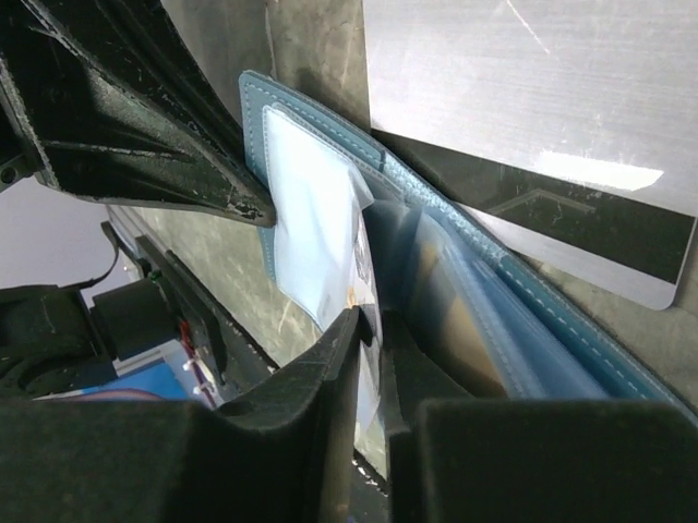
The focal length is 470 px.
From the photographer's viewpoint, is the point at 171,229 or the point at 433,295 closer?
the point at 433,295

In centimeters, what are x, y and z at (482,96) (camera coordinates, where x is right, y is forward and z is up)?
(2.8, 9.8, 3.5)

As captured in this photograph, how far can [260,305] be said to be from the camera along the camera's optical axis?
0.919 ft

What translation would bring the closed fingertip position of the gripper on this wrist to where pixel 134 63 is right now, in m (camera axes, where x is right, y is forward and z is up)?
(-0.074, 0.004, 0.080)

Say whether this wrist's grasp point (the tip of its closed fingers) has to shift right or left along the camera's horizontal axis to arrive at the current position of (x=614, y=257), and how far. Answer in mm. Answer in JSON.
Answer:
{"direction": "right", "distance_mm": 43}

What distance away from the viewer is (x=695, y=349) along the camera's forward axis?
0.259 ft

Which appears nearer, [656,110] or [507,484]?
[507,484]

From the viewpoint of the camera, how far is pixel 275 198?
0.569 ft

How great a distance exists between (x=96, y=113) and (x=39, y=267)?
0.587 metres

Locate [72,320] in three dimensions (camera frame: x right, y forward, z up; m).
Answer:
(-0.215, 0.388, -0.047)

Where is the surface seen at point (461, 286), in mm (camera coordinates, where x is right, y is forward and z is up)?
(26, 107, -6)

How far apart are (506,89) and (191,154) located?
117 mm

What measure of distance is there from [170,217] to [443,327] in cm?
32.8

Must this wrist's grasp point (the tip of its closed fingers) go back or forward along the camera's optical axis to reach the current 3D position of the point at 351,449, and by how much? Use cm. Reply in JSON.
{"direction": "back", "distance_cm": 4.9}

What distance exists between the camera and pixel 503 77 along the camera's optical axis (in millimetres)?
92

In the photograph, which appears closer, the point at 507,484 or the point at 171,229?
the point at 507,484

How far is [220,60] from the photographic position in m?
0.204

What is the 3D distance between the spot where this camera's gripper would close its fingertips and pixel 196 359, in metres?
0.356

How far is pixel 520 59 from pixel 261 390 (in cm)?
7.8

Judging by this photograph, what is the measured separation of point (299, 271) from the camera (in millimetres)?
186

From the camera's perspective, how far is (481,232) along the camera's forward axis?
0.109 m

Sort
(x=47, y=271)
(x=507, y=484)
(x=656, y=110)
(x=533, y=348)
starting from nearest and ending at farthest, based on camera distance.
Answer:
1. (x=507, y=484)
2. (x=656, y=110)
3. (x=533, y=348)
4. (x=47, y=271)

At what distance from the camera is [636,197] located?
78 mm

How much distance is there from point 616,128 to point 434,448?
0.071 meters

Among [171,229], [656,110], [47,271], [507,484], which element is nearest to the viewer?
[507,484]

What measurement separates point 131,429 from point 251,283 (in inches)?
9.79

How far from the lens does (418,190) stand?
0.119 meters
